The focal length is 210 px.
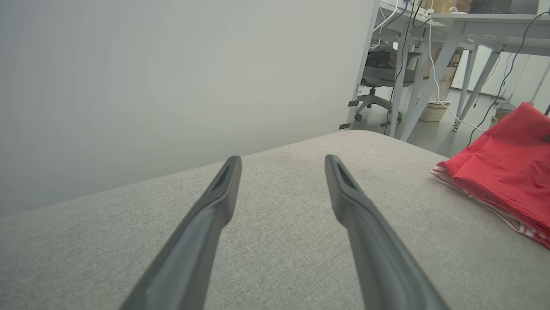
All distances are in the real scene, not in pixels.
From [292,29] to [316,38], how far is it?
8.4cm

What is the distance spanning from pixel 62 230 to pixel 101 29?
32.6cm

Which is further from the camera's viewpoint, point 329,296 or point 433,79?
point 433,79

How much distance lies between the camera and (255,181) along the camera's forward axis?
0.988 ft

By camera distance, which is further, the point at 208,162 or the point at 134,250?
the point at 208,162

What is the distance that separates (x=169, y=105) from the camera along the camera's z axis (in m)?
0.451

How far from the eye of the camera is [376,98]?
1773 mm

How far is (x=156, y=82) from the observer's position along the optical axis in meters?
0.421

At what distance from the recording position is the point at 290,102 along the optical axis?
24.31 inches

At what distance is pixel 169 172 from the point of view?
1.685ft

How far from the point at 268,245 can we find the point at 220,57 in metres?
0.408

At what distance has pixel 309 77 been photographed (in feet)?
2.024

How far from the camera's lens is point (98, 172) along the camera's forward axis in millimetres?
434

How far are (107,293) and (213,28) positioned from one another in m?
0.454

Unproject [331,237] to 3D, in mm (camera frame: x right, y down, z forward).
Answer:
(60, 94, 218)

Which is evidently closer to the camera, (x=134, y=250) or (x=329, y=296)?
(x=329, y=296)

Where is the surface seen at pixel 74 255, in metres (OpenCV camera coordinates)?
(-0.177, 0.095, 0.176)

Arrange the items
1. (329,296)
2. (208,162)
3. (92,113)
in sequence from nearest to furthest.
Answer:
1. (329,296)
2. (92,113)
3. (208,162)

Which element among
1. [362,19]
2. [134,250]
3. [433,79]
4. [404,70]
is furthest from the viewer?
[404,70]

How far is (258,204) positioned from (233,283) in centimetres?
9.7

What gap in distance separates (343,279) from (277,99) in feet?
1.584

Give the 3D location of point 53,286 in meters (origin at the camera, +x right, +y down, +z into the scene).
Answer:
(-0.172, 0.108, 0.151)

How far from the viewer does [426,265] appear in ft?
0.659
